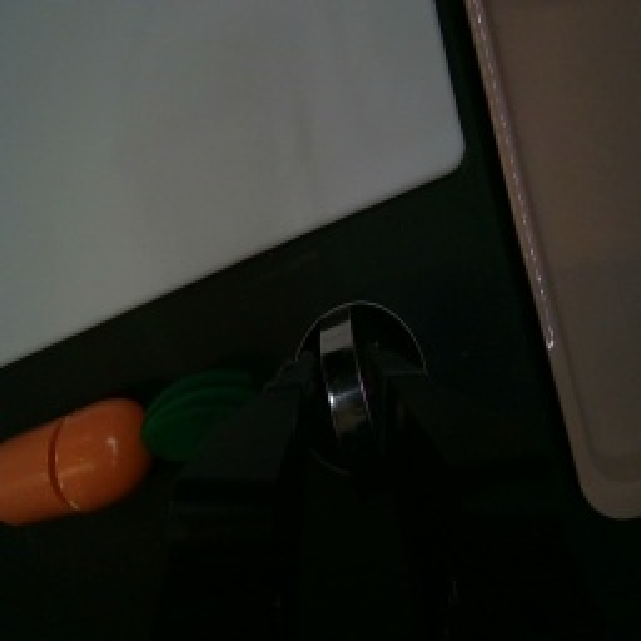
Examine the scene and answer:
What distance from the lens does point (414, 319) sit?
22.1 cm

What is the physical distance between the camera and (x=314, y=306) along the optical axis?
0.231m
